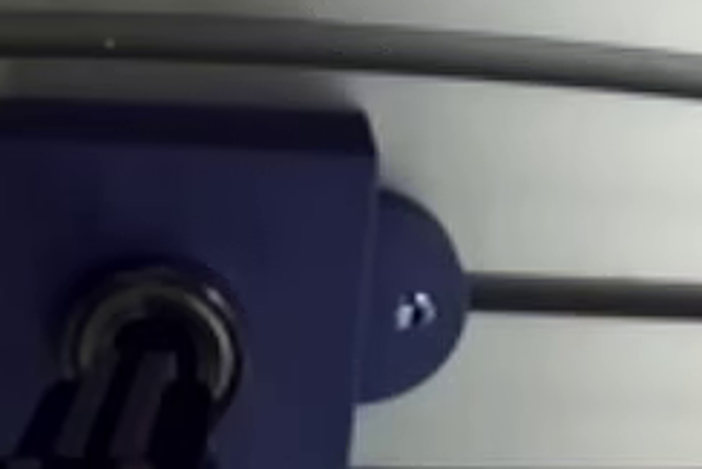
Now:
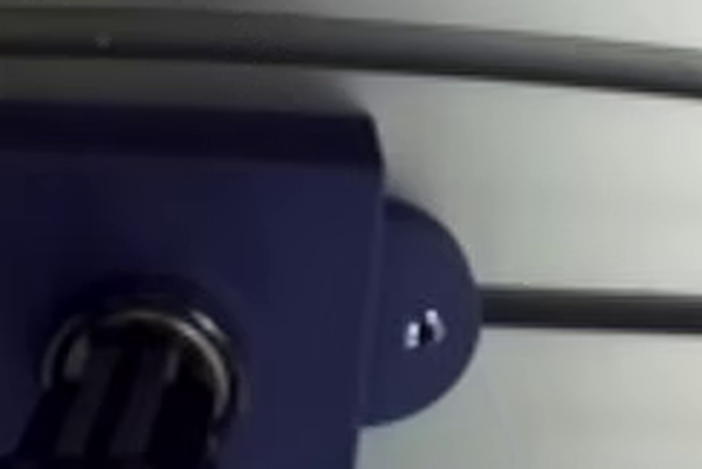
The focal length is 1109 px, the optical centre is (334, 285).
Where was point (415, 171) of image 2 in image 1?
[407, 164]
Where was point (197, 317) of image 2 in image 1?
[206, 292]
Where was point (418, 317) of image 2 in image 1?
[410, 300]
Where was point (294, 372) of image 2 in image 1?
[295, 351]
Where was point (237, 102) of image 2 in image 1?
[241, 100]
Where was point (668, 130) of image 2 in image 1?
[642, 127]
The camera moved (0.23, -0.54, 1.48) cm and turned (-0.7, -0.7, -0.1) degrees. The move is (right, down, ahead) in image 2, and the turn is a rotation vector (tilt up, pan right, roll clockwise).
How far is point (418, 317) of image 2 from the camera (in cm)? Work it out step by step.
Match in image 1: (410, 300)
Lens distortion: small
Without the rotation = (410, 300) rotated by (0.7, 0.7, 0.1) degrees = (424, 287)
Parallax in y = 287 - 317 = -30 px
Pixels from centre = 287 - 285 = 2 px
Depth = (focal length × move down - pixels from centre × move ahead) / parallax = (1109 × (-0.54) - 2 × 1.48) / (-30) = (-598.86 - 2.96) / (-30) = -601.82 / (-30) = 20.1 cm
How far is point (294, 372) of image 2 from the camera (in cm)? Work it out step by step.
Match in image 1: (295, 351)
Lens distortion: small
Without the rotation = (295, 351) rotated by (0.7, 0.7, 0.1) degrees = (308, 337)
Parallax in y = 337 - 372 = -35 px
Pixels from centre = 337 - 285 = 52 px
Depth = (focal length × move down - pixels from centre × move ahead) / parallax = (1109 × (-0.54) - 52 × 1.48) / (-35) = (-598.86 - 76.96) / (-35) = -675.82 / (-35) = 19.3 cm
